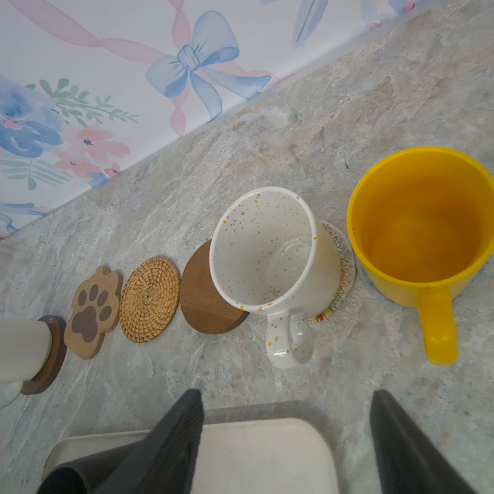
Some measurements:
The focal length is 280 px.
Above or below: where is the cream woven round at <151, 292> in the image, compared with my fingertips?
above
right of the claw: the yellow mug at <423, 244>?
yes
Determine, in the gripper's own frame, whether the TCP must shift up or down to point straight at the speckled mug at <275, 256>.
down
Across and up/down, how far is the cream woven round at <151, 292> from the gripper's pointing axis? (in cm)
left by 17.5 centimetres, then down by 13.2 centimetres
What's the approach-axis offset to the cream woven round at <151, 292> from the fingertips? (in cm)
24.9 centimetres
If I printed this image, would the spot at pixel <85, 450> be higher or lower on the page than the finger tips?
lower
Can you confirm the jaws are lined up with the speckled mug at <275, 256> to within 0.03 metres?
no
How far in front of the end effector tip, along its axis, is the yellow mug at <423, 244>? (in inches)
5.9 inches
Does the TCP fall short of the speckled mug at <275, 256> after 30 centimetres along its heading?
no
